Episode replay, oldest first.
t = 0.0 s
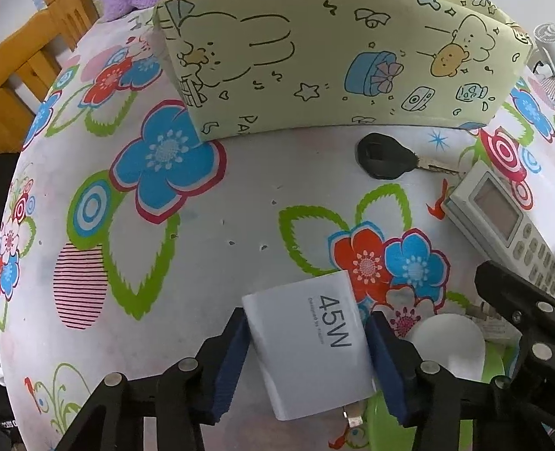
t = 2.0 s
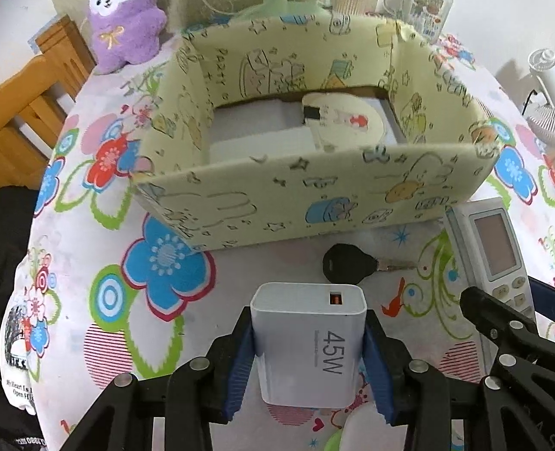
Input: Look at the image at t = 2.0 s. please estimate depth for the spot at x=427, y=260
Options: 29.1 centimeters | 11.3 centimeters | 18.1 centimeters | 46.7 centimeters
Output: 18.1 centimeters
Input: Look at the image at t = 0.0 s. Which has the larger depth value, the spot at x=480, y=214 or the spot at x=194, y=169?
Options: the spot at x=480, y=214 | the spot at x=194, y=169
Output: the spot at x=194, y=169
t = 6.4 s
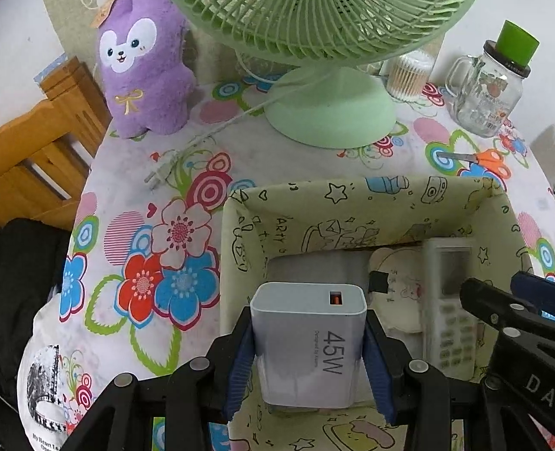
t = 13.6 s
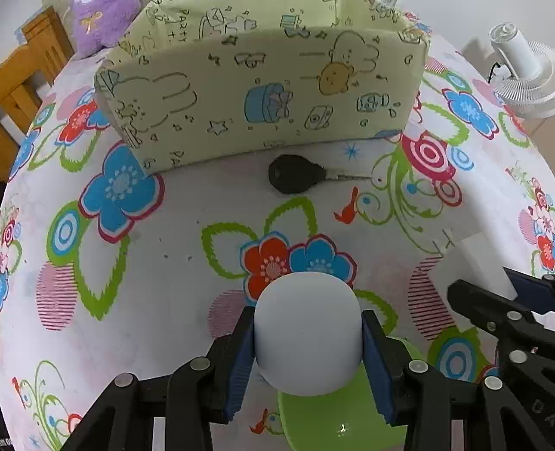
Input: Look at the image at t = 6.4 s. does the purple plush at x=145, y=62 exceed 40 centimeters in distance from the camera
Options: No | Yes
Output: No
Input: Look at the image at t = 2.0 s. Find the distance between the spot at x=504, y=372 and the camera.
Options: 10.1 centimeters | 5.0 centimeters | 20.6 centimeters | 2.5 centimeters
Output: 5.0 centimeters
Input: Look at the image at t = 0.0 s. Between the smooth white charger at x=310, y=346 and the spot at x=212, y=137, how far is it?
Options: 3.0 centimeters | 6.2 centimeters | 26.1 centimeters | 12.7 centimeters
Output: 12.7 centimeters
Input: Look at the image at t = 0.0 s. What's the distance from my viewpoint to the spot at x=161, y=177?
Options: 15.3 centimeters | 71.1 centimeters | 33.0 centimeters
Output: 15.3 centimeters
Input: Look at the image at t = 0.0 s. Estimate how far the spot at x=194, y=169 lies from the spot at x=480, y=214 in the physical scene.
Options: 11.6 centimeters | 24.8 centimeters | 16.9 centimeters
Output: 16.9 centimeters
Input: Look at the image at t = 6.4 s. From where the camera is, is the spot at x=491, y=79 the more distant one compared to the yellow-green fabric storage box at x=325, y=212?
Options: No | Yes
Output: Yes
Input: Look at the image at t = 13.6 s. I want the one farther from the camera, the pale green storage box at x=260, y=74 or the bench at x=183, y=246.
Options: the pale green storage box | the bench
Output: the bench
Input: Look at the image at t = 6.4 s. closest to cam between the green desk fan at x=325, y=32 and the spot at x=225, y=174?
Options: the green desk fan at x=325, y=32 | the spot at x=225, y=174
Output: the green desk fan at x=325, y=32
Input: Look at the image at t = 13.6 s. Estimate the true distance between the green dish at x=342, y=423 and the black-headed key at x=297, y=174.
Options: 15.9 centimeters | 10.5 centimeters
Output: 15.9 centimeters
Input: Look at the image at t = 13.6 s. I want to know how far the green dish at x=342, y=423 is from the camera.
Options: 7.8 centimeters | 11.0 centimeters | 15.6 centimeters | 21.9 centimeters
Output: 11.0 centimeters
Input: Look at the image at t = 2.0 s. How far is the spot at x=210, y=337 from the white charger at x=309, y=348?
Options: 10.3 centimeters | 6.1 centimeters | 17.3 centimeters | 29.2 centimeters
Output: 10.3 centimeters
